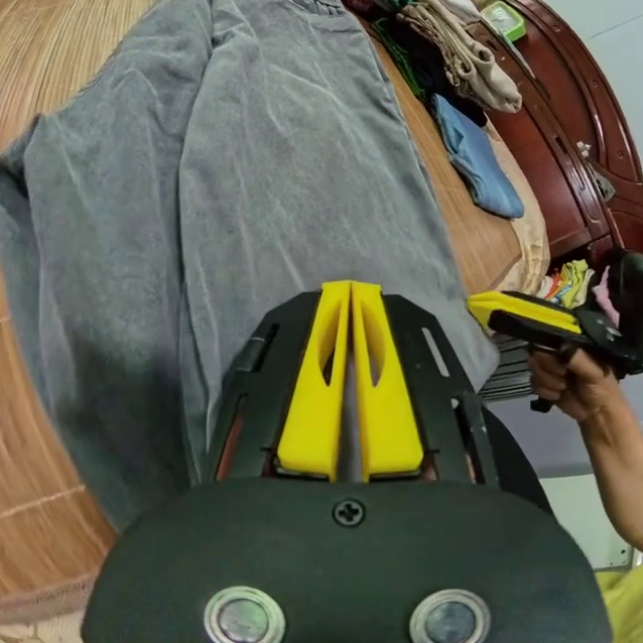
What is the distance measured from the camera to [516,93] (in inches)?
19.65

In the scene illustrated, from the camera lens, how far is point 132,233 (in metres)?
0.10

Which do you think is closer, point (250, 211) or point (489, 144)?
point (250, 211)

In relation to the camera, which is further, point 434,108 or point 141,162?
point 434,108

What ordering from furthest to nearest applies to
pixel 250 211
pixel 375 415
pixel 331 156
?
1. pixel 331 156
2. pixel 250 211
3. pixel 375 415

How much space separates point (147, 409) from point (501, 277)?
54.1 centimetres

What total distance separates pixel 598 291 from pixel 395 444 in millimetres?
866

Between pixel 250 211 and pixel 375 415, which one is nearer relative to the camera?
pixel 375 415

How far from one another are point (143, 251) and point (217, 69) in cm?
14.4

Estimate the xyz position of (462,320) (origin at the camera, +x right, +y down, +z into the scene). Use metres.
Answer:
(0.140, 0.001, 0.263)

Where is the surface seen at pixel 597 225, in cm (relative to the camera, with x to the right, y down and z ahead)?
(91.7, -30.0, 63.1)

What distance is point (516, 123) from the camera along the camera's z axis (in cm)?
66.9

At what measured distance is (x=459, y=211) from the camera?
0.40 meters

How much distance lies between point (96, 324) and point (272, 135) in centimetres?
15.8

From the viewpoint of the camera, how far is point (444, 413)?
0.233ft

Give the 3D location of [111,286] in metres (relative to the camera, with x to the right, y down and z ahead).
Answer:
(-0.078, -0.011, 0.089)

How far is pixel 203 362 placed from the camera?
0.11 m

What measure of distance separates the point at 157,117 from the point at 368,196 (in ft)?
0.56

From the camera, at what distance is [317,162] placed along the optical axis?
192 mm

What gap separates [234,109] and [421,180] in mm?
209

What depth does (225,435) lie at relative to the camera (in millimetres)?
70

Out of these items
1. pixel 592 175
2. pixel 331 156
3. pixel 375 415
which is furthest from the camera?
pixel 592 175

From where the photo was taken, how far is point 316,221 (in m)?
0.18
